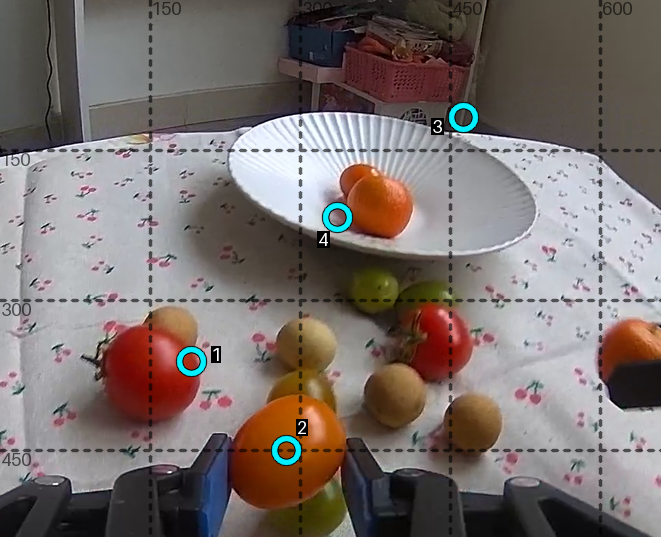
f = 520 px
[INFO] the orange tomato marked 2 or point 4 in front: The orange tomato marked 2.
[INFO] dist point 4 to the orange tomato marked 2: 23.5 centimetres.
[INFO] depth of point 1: 20.2 centimetres.
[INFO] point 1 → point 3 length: 132.7 centimetres.
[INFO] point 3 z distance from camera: 137.2 centimetres.
